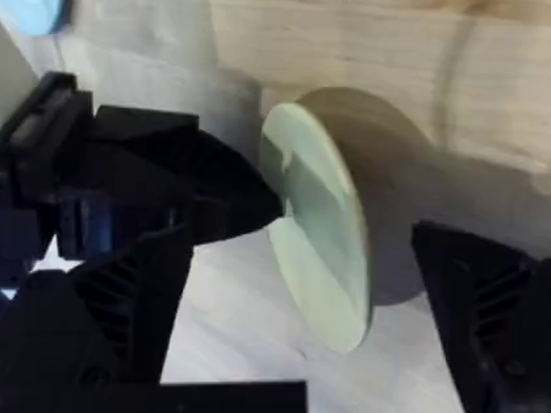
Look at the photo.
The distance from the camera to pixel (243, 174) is 25.0 cm.
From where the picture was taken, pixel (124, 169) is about 21.0 cm away.
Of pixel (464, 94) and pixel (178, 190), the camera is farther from pixel (178, 190).
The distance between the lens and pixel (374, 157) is 21.6 cm.
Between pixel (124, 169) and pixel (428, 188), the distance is 13.1 cm.
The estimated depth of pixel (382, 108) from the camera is 20.4 cm.
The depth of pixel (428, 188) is 20.5 cm.
